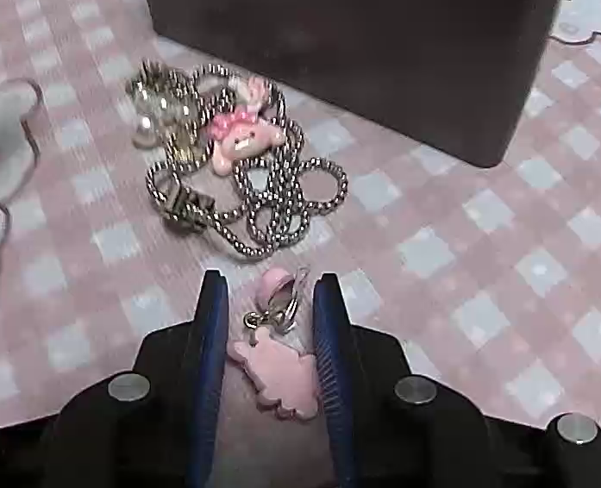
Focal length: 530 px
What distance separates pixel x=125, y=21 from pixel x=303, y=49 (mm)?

90 mm

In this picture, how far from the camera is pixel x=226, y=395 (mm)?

127 mm

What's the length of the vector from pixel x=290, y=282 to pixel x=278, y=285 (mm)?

3 mm

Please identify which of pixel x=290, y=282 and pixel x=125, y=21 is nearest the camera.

Pixel x=290, y=282

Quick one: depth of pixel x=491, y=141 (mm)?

149 mm

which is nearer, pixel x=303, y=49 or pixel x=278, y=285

Pixel x=278, y=285

